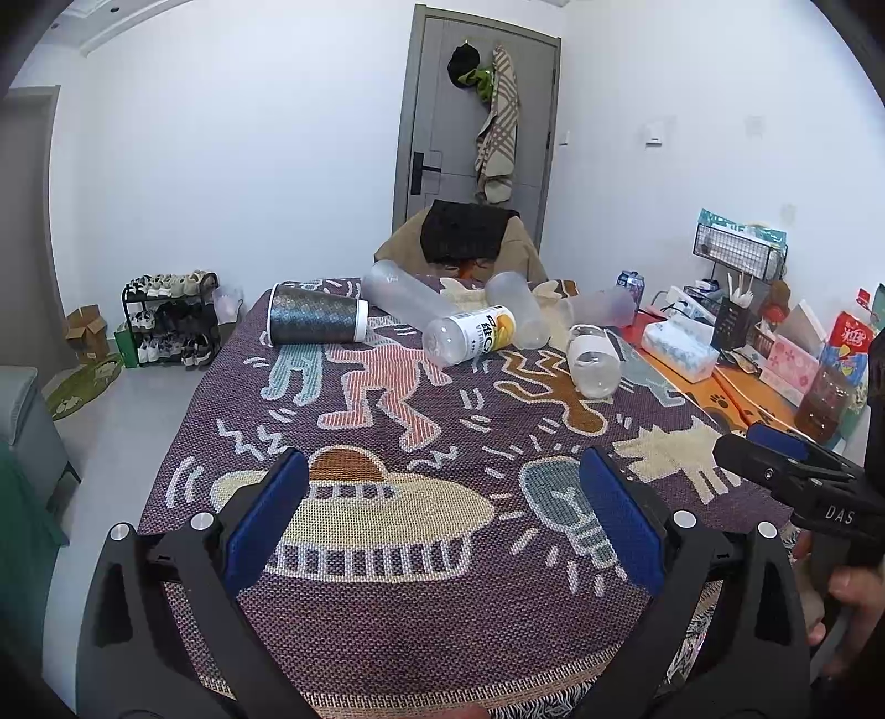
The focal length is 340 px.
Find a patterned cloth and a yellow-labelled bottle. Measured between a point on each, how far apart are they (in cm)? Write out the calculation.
Patterned cloth: at (421, 598), depth ~ 18.2 cm
Yellow-labelled bottle: at (470, 336), depth ~ 42.8 cm
Offset in the image plane ~ 19.0 cm
Depth offset = 42.8 - 18.2 = 24.6 cm
Distance = sqrt(offset in the image plane**2 + depth offset**2) = sqrt(19.0**2 + 24.6**2) = 31.1 cm
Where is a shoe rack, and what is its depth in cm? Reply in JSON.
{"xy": [166, 327], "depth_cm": 150.0}
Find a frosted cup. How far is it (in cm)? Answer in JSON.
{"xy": [407, 299], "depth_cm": 52.9}
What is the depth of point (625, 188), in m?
1.180
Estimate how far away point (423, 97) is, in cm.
141.4
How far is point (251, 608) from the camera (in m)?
0.148
